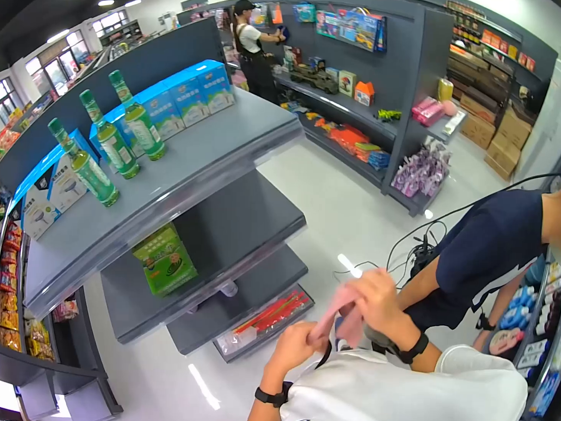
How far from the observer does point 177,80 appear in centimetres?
39.1

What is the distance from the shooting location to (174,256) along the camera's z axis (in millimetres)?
589

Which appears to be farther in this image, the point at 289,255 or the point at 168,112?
the point at 289,255

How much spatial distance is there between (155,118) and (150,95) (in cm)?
5.1

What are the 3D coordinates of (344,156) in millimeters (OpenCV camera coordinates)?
(693, -586, 2457)

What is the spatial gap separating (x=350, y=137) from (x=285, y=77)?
1.110 metres

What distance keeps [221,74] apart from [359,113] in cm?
187.1

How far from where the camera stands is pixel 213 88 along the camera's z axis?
0.428m

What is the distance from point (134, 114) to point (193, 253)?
434mm

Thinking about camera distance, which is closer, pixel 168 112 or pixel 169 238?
pixel 168 112

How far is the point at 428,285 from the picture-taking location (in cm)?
51.9

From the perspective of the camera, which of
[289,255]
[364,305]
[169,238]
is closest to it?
[364,305]

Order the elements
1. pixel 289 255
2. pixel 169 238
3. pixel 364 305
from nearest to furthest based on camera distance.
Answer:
pixel 364 305 < pixel 169 238 < pixel 289 255

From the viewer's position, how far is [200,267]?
0.613 meters

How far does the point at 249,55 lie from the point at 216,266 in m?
2.450

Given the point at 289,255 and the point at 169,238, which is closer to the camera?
the point at 169,238

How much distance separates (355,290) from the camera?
41.0cm

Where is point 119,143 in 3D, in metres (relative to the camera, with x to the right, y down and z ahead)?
(-0.281, -0.120, 0.333)

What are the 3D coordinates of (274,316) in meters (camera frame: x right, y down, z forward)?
(-0.036, 0.673, 1.394)

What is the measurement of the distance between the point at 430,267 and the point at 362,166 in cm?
187.4

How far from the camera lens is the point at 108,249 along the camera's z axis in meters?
0.312

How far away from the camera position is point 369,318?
0.392 metres

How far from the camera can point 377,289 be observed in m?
0.384
